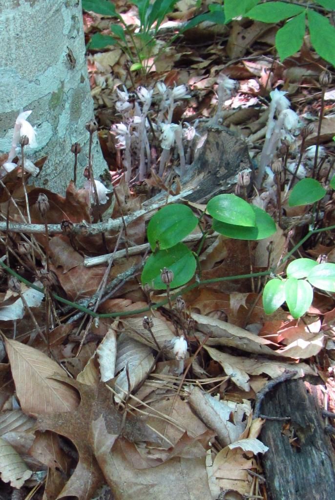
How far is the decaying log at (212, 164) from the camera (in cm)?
110.6
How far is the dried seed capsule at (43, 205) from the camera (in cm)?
87.3
